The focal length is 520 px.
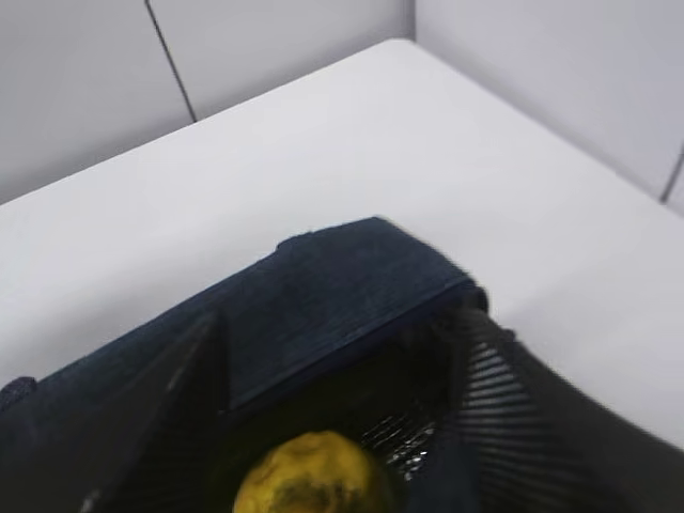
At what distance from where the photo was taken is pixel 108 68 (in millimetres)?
567

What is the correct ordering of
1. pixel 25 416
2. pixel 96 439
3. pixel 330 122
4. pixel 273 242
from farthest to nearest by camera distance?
pixel 330 122 > pixel 273 242 > pixel 25 416 > pixel 96 439

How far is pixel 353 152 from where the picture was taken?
0.557 meters

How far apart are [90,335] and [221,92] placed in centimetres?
33.4

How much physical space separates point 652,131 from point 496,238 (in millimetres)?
147

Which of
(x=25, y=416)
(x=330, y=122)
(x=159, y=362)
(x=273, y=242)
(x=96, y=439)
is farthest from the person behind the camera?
(x=330, y=122)

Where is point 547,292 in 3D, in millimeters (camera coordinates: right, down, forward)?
(154, 42, 399)

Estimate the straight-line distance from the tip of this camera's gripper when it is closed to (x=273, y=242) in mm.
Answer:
371

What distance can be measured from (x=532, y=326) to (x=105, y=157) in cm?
51.6

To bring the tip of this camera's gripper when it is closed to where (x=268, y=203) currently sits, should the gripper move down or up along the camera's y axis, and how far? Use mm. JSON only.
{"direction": "up", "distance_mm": 59}

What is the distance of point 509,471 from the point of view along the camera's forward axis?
8.8 cm

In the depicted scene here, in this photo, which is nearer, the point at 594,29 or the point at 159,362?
the point at 159,362

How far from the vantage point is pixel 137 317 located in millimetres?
451

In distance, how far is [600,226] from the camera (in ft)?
1.421

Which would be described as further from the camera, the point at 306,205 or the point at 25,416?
the point at 306,205

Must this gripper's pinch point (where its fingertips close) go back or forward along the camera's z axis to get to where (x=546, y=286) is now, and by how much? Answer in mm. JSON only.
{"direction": "forward", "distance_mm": 281}

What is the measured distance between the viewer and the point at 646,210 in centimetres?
43.6

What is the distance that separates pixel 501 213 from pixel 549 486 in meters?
0.409

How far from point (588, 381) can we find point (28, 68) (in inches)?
22.69

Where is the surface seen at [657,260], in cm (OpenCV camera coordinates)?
(23.8, 1.8, 40.2)

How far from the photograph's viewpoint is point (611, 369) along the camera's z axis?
352 mm

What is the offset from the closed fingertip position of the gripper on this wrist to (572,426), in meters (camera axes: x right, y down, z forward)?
(0.033, 0.001, -0.047)

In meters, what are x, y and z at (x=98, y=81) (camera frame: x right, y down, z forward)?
(-0.265, -0.167, 0.571)

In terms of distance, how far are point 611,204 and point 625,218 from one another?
0.061 feet

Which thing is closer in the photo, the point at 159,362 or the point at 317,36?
the point at 159,362

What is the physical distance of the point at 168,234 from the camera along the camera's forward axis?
1.700ft

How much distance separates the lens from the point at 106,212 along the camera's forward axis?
1.839ft
